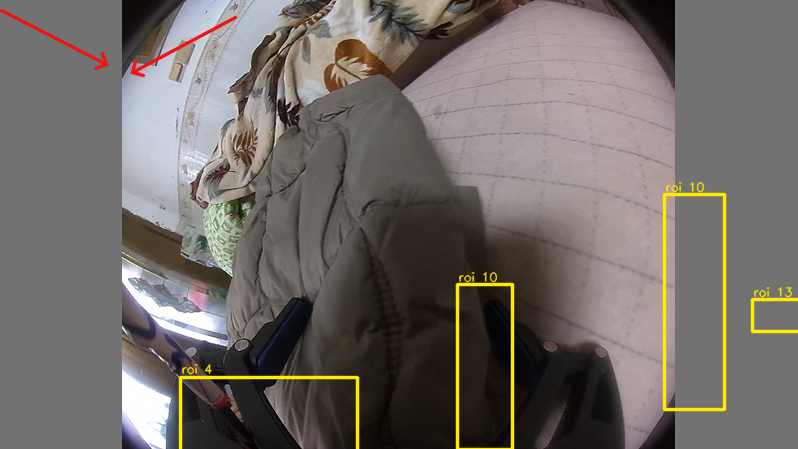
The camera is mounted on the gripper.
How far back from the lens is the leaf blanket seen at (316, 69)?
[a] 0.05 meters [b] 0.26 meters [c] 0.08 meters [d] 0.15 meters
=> [b]
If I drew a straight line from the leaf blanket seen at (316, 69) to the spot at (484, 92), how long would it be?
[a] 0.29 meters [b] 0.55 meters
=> [a]
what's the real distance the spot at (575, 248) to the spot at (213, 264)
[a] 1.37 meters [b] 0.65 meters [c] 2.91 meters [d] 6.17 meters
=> [a]
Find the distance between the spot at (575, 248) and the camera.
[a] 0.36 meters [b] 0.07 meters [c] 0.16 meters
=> [b]
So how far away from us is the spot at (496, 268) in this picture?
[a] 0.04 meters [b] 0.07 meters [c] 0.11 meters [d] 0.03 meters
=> [c]
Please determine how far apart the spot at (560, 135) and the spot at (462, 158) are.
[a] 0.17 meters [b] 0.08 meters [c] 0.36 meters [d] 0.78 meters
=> [b]
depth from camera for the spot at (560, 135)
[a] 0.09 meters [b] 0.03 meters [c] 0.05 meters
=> [a]
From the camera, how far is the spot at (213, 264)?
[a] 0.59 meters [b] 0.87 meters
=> [b]
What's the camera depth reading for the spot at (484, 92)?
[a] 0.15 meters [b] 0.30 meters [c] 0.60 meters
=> [a]
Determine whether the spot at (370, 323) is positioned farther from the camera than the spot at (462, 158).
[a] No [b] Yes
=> [a]
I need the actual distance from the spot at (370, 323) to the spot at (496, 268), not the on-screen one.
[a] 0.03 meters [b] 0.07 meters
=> [b]
